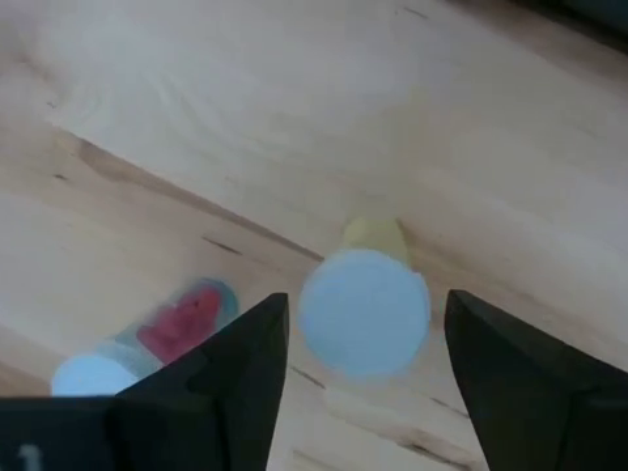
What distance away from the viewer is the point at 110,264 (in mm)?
158

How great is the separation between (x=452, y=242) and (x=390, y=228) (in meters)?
0.020

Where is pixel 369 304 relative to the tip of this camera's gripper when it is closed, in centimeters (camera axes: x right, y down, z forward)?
(-0.3, -0.6, -3.0)

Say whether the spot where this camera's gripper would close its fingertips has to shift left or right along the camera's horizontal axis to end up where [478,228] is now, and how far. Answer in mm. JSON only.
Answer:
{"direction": "right", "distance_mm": 38}

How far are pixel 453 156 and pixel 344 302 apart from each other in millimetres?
71

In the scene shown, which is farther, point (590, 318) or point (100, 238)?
point (100, 238)

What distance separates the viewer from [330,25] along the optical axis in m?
0.126

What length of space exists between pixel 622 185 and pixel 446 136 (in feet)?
0.175

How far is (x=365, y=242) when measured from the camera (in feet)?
0.451

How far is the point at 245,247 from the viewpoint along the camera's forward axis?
5.78 inches

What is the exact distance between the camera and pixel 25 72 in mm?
147

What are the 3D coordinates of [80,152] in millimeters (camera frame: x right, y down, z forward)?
(-82, -29, 150)

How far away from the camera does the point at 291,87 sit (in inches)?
5.19

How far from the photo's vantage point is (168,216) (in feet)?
0.490

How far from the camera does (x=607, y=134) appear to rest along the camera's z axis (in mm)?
119

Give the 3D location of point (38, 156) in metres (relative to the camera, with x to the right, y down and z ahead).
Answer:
(-0.099, -0.028, 0.153)

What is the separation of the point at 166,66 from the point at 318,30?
5.1 cm

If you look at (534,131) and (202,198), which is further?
(202,198)

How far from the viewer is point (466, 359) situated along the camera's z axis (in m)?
0.089

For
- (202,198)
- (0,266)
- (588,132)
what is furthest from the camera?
(0,266)

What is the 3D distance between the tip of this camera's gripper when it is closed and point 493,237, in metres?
0.052

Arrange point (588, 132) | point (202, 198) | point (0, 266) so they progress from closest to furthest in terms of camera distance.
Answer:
1. point (588, 132)
2. point (202, 198)
3. point (0, 266)

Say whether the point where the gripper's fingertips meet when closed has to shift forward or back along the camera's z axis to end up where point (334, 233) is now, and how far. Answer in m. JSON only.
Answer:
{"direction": "forward", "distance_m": 0.031}

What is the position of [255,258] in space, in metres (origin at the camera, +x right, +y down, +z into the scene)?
(-0.020, 0.008, 0.147)

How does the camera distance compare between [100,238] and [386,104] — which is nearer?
[386,104]

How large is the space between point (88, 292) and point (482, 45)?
0.527 feet

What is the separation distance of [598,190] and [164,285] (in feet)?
0.484
